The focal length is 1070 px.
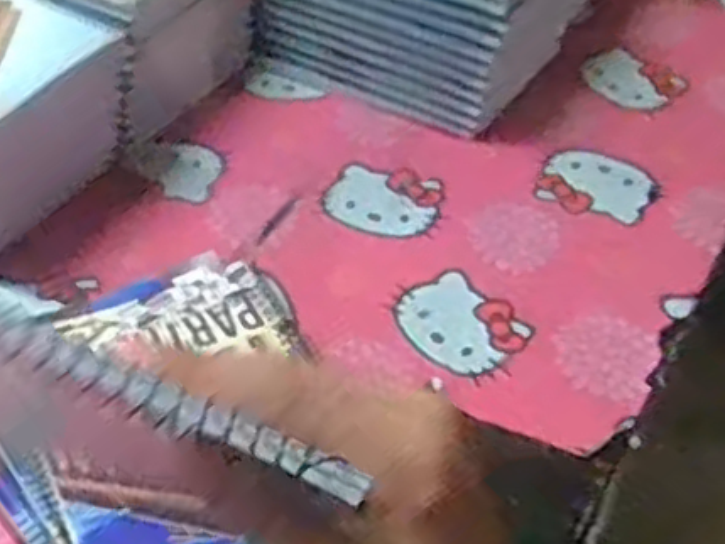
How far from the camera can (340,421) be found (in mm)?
273

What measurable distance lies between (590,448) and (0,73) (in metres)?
0.43

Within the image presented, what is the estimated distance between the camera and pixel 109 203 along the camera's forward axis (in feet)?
2.46

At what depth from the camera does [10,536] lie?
1.781ft

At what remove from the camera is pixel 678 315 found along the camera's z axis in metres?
0.72

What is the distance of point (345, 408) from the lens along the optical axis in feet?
0.91

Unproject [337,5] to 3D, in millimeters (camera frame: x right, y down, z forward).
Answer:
(-21, -203, 827)

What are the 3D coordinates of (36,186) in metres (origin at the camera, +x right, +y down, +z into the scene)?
(-0.219, -0.058, 0.697)

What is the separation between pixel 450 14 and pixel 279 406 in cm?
56.8

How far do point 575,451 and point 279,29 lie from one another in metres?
0.41

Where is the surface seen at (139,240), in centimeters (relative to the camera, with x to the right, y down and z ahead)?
(-15.5, -2.2, 72.9)

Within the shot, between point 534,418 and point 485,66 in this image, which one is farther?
point 485,66

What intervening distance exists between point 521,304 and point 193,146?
0.874ft

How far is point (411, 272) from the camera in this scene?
2.388 feet

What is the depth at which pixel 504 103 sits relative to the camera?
2.857 feet

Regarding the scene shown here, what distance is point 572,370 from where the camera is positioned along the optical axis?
2.231 feet

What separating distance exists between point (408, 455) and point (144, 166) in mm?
542

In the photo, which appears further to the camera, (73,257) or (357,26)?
(357,26)

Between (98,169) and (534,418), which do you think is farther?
(98,169)

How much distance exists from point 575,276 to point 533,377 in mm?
97

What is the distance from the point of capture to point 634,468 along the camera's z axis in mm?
1710
